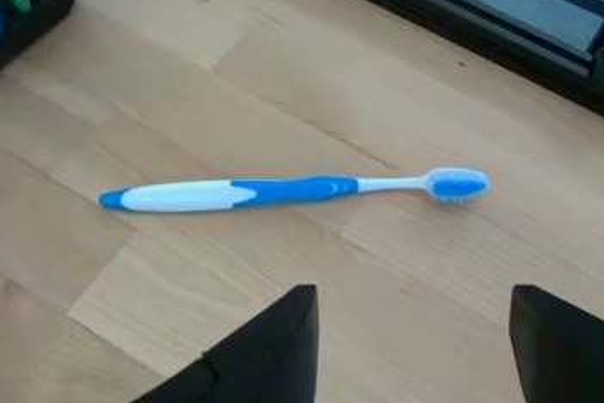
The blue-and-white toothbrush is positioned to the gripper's left.
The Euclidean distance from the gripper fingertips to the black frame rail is 9.8 inches.
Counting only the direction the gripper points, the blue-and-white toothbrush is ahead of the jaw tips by 6.1 inches.
